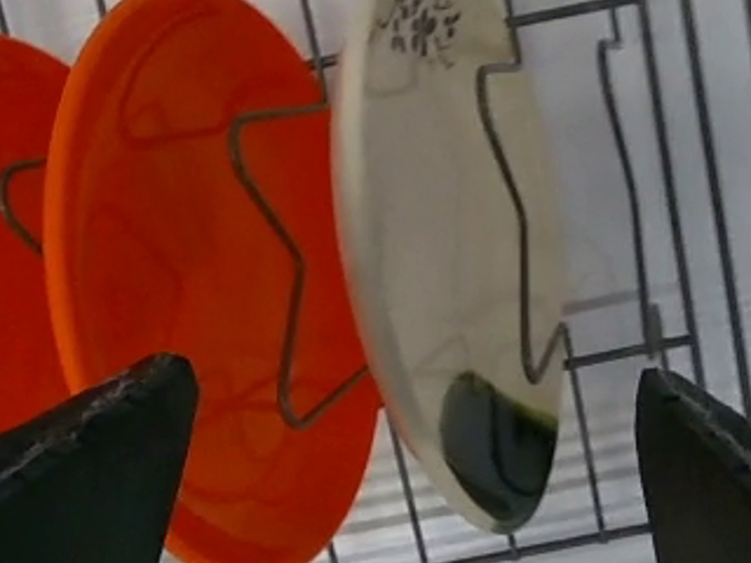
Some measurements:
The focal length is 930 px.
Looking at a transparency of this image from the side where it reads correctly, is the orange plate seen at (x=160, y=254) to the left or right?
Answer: left
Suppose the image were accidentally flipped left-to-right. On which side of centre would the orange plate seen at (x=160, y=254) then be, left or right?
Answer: right
